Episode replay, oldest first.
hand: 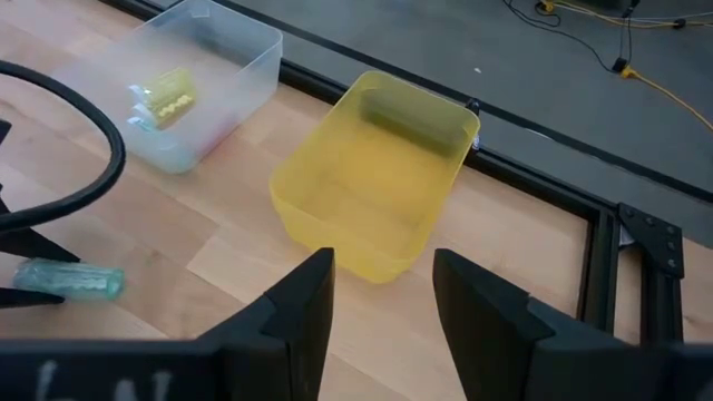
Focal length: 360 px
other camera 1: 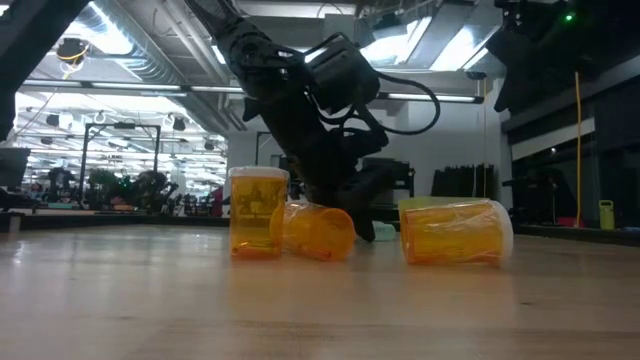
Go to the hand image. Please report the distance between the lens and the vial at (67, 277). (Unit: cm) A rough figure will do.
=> 26
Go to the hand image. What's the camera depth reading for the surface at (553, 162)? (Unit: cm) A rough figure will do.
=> 186
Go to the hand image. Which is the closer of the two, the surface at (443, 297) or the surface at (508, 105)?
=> surface at (443, 297)
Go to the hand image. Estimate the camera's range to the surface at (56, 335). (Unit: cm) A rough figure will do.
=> 26
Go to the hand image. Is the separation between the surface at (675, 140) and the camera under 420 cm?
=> Yes.
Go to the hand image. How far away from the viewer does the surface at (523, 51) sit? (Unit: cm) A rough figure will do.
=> 243
